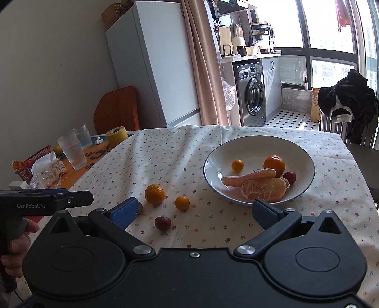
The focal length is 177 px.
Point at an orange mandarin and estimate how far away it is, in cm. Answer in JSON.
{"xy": [154, 194], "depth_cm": 30.6}
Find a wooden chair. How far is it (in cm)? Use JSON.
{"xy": [116, 109], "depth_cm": 117.0}
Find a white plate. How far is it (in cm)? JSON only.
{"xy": [260, 141], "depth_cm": 37.5}
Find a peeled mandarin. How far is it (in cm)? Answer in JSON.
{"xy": [263, 190], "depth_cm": 25.6}
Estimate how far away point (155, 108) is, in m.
1.105
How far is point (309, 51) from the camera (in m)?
1.787
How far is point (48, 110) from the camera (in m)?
0.933
